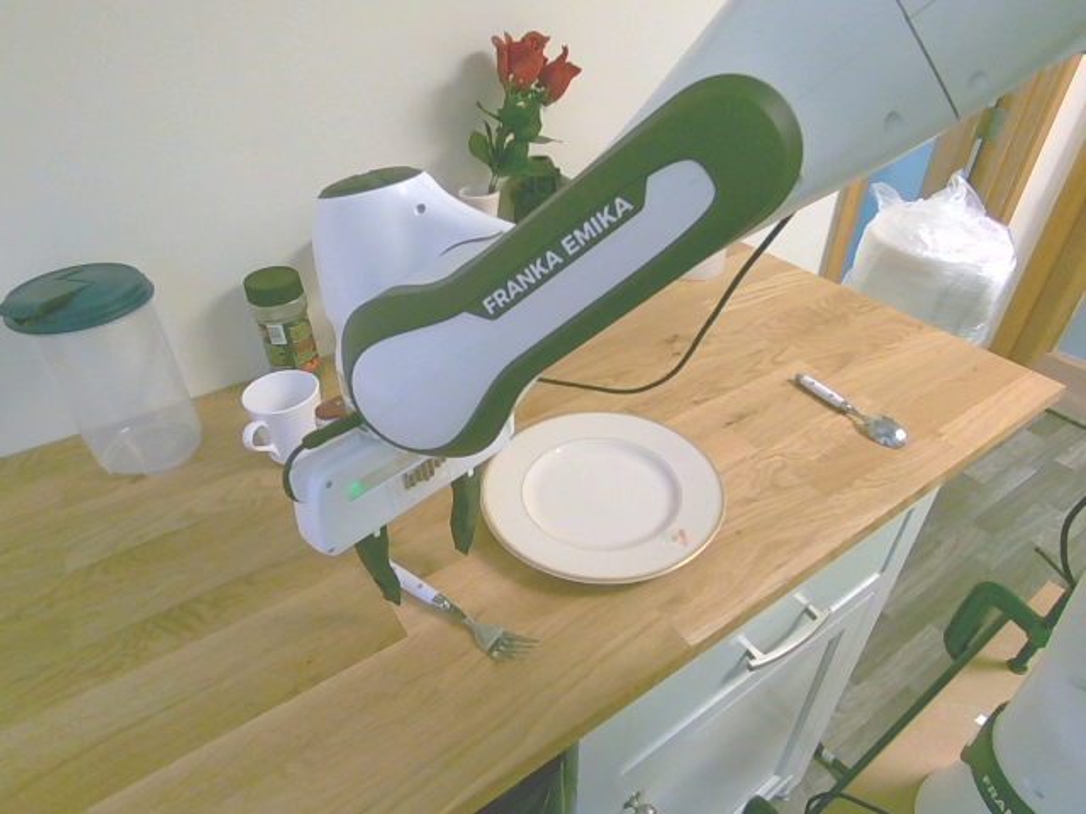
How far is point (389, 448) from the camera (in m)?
0.491
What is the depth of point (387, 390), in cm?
33.1
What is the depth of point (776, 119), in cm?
25.1
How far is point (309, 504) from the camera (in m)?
0.462
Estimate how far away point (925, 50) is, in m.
0.248
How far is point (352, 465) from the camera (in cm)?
47.0
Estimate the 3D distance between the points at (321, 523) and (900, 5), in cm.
43.0
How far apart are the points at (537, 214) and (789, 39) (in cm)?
11.8
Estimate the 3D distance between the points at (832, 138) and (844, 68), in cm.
2.5
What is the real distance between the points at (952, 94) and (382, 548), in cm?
46.3
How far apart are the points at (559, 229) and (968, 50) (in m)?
0.165
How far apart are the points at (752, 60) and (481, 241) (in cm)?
19.0
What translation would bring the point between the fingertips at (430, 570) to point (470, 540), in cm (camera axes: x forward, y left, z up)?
1.2, -3.6, 2.5
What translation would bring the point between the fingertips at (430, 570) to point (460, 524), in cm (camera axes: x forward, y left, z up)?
0.9, -2.7, 4.0
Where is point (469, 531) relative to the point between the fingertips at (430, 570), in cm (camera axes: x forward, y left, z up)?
0.6, -3.5, 3.5
